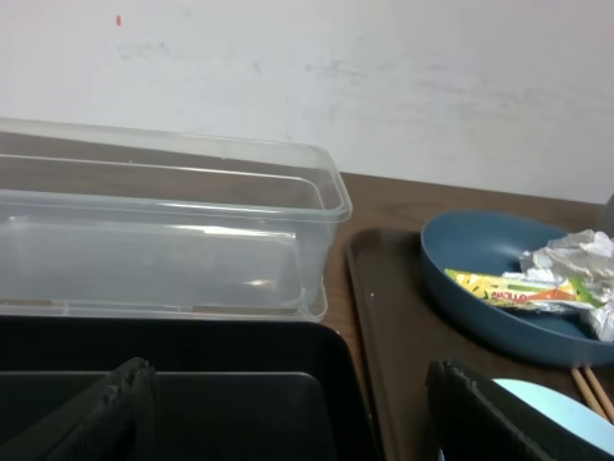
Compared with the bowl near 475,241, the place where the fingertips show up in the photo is lower.
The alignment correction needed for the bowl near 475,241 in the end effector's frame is 7.9 inches to the right and 5.4 inches down.
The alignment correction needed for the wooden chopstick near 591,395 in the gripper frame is 8.9 inches to the right and 6.8 inches down.
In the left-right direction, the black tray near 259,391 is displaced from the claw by 0.8 inches to the left.
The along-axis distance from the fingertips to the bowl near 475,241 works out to 13.0 inches.
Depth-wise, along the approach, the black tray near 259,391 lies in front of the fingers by 5.2 inches.
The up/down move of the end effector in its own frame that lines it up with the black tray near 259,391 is 5.8 inches down.
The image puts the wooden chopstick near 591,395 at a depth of 12.1 inches.
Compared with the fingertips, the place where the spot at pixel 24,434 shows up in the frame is lower.
